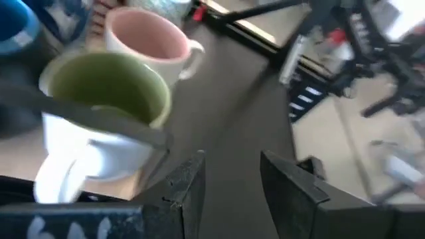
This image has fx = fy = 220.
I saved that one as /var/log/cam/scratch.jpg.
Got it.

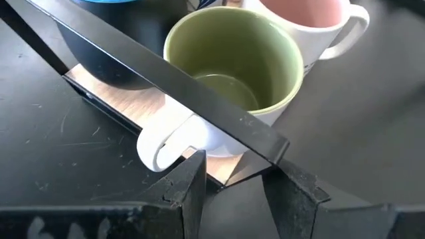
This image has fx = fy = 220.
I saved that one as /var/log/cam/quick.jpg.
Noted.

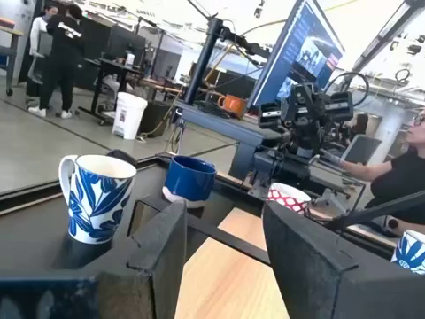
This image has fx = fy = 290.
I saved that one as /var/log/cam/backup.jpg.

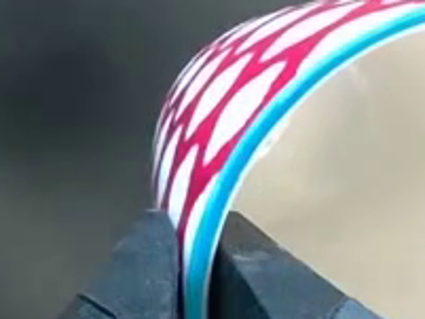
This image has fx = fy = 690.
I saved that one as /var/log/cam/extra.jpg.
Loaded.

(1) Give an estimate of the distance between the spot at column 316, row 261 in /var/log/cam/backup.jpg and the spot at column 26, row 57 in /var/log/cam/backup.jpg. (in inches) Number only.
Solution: 224.0
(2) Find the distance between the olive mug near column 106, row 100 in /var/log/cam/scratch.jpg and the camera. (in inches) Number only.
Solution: 8.8
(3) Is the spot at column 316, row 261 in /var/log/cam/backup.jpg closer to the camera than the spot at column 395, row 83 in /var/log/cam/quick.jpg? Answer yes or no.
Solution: yes
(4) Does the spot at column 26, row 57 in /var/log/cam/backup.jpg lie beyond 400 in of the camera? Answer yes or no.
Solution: no
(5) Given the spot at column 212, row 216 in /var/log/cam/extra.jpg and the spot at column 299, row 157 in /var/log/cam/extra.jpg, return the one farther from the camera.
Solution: spot at column 299, row 157 in /var/log/cam/extra.jpg
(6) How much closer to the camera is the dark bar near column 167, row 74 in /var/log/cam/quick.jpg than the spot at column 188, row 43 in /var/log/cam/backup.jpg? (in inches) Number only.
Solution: 170.5
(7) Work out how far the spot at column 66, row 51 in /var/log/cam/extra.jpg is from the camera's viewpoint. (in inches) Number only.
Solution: 10.2
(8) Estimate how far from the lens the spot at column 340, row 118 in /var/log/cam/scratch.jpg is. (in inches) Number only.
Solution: 106.0
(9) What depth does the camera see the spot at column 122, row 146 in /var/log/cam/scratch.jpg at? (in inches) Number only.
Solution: 6.2
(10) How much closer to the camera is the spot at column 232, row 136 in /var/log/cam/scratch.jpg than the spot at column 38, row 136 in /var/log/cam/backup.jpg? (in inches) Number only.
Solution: 109.8
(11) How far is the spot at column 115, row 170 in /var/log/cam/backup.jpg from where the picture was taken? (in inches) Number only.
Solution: 15.7
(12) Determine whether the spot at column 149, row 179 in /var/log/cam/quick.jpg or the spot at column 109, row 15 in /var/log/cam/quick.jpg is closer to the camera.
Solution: spot at column 109, row 15 in /var/log/cam/quick.jpg
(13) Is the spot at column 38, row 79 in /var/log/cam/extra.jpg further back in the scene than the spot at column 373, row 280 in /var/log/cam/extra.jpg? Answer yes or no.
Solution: yes
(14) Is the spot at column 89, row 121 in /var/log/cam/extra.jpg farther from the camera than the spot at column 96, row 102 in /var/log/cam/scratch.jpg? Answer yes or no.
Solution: yes
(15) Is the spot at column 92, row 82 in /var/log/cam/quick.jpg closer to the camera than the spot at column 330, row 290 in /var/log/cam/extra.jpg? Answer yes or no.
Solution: no
